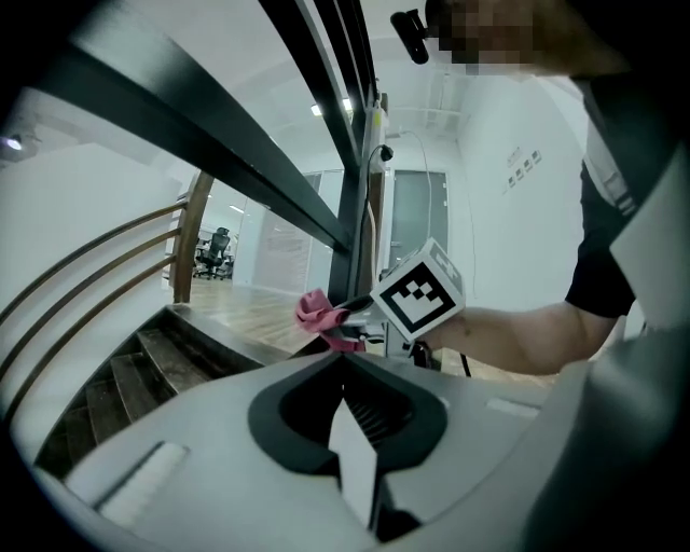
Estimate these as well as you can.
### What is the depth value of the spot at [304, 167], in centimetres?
266.8

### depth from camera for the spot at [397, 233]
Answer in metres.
2.241

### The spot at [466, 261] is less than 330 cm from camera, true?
yes

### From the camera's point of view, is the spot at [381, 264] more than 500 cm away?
no

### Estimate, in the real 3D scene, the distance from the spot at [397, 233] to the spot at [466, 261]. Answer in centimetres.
102.1

